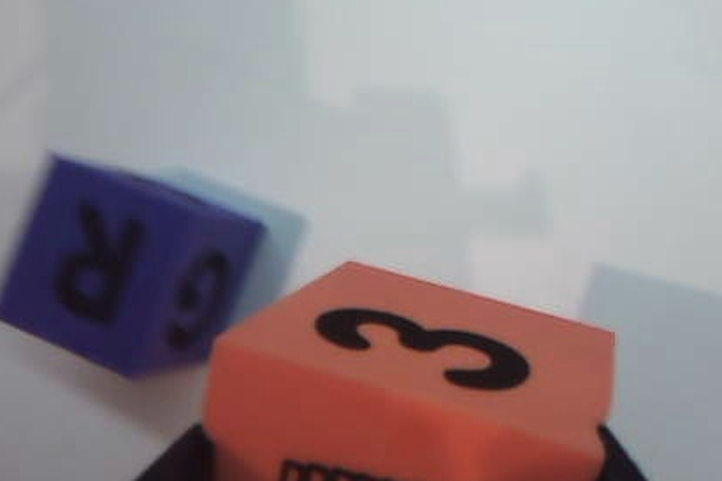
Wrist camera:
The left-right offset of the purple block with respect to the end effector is 92 mm left.
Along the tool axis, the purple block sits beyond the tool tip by 114 mm.
